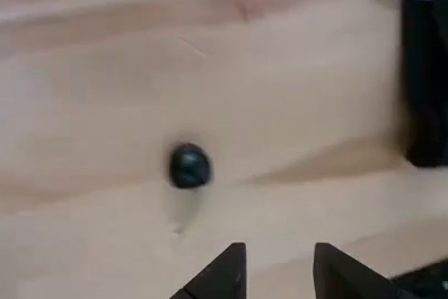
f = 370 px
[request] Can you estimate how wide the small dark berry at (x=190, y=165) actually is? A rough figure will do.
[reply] 2 centimetres
